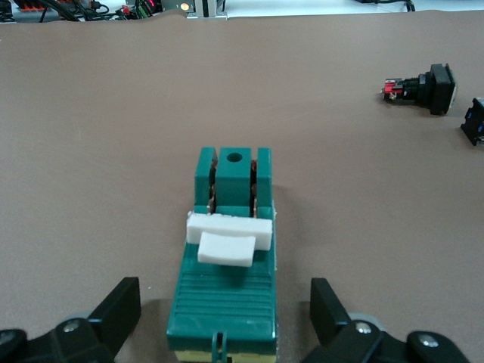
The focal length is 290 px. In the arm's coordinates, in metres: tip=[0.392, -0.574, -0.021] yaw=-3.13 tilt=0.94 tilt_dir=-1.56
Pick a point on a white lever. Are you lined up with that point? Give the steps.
White lever: pixel (226, 240)
Spot straight below the gripper: (225, 295)
Offset right in the picture ~ 0.004 m
Offset up in the picture ~ -0.003 m
Picture right, in the arm's axes = (cos(yaw), sin(yaw)) = (cos(-3.13), sin(-3.13)) = (-1.000, -0.012)
Picture up, in the arm's axes = (-sin(yaw), cos(yaw)) = (0.012, -1.000)
Move = offset right * picture right + offset up * picture up = 0.004 * (-1.000, -0.012) + (-0.003) * (0.012, -1.000) = (-0.004, 0.003) m
Target = tip + move = (0.392, -0.574) + (-0.004, 0.003) = (0.388, -0.571) m
Length of the move = sqrt((-0.004)**2 + 0.003**2) = 0.005 m
Lined up (within 0.02 m)? 0.005 < 0.02, so yes
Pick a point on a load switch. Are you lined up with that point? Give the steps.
Load switch: pixel (227, 262)
Spot straight below the gripper: (225, 295)
Offset right in the picture ~ 0.005 m
Offset up in the picture ~ -0.014 m, ignoring height (the point only appears above the landing spot because of the viewpoint)
Picture right, in the arm's axes = (cos(yaw), sin(yaw)) = (cos(-3.13), sin(-3.13)) = (-1.000, -0.012)
Picture up, in the arm's axes = (-sin(yaw), cos(yaw)) = (0.012, -1.000)
Move = offset right * picture right + offset up * picture up = 0.005 * (-1.000, -0.012) + (-0.014) * (0.012, -1.000) = (-0.005, 0.014) m
Target = tip + move = (0.392, -0.574) + (-0.005, 0.014) = (0.387, -0.560) m
Length of the move = sqrt((-0.005)**2 + 0.014**2) = 0.015 m
Lined up (within 0.02 m)? 0.015 < 0.02, so yes
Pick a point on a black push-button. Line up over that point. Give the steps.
Black push-button: pixel (424, 89)
Spot straight below the gripper: (225, 295)
Offset right in the picture ~ 0.195 m
Offset up in the picture ~ 0.198 m
Picture right, in the arm's axes = (cos(yaw), sin(yaw)) = (cos(-3.13), sin(-3.13)) = (-1.000, -0.012)
Picture up, in the arm's axes = (-sin(yaw), cos(yaw)) = (0.012, -1.000)
Move = offset right * picture right + offset up * picture up = 0.195 * (-1.000, -0.012) + 0.198 * (0.012, -1.000) = (-0.193, -0.200) m
Target = tip + move = (0.392, -0.574) + (-0.193, -0.200) = (0.199, -0.774) m
Length of the move = sqrt((-0.193)**2 + (-0.200)**2) = 0.278 m
Lined up to begin with (within 0.02 m)? 0.278 >= 0.02, so no
